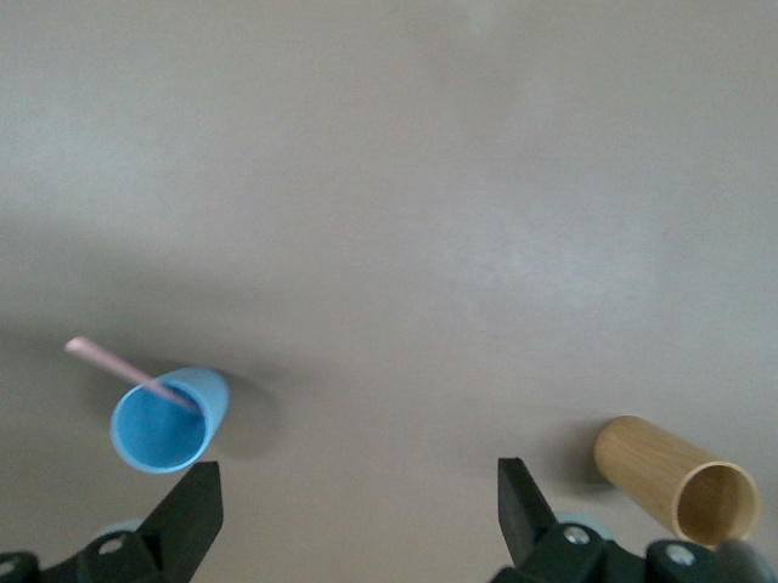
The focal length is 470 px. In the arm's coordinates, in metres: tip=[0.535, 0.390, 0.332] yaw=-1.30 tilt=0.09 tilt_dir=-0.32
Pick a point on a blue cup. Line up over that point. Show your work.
Blue cup: at (158, 436)
Where the gripper would land: (363, 337)
Offset right in the image ≈ -0.188 m
Offset up in the image ≈ -0.079 m
Image right, in the arm's axes = (cos(yaw), sin(yaw)) = (cos(-1.30), sin(-1.30)) = (0.267, -0.964)
Image up, in the arm's axes = (-sin(yaw), cos(yaw)) = (0.964, 0.267)
Move = offset right × image right + offset up × image up = -0.188 × (0.267, -0.964) + (-0.079) × (0.964, 0.267) = (-0.126, 0.160) m
Goal = tip + move = (0.535, 0.390) + (-0.126, 0.160) = (0.409, 0.550) m
Distance to move = √((-0.126)² + 0.160²) = 0.204 m
Lined up already (within 0.02 m)? 0.204 ≥ 0.02, so no
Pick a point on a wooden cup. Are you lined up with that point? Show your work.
Wooden cup: at (703, 497)
Where the gripper would land: (363, 337)
Offset right in the image ≈ 0.324 m
Offset up in the image ≈ -0.154 m
Image right, in the arm's axes = (cos(yaw), sin(yaw)) = (cos(-1.30), sin(-1.30)) = (0.267, -0.964)
Image up, in the arm's axes = (-sin(yaw), cos(yaw)) = (0.964, 0.267)
Move = offset right × image right + offset up × image up = 0.324 × (0.267, -0.964) + (-0.154) × (0.964, 0.267) = (-0.062, -0.353) m
Goal = tip + move = (0.535, 0.390) + (-0.062, -0.353) = (0.473, 0.037) m
Distance to move = √((-0.062)² + (-0.353)²) = 0.358 m
Lined up (within 0.02 m)? 0.358 ≥ 0.02, so no
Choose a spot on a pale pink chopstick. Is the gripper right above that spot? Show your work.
Pale pink chopstick: at (82, 346)
Where the gripper would land: (363, 337)
Offset right in the image ≈ -0.203 m
Offset up in the image ≈ 0.017 m
Image right, in the arm's axes = (cos(yaw), sin(yaw)) = (cos(-1.30), sin(-1.30)) = (0.267, -0.964)
Image up, in the arm's axes = (-sin(yaw), cos(yaw)) = (0.964, 0.267)
Move = offset right × image right + offset up × image up = -0.203 × (0.267, -0.964) + 0.017 × (0.964, 0.267) = (-0.038, 0.200) m
Goal = tip + move = (0.535, 0.390) + (-0.038, 0.200) = (0.497, 0.590) m
Distance to move = √((-0.038)² + 0.200²) = 0.204 m
Lined up (within 0.02 m)? 0.204 ≥ 0.02, so no
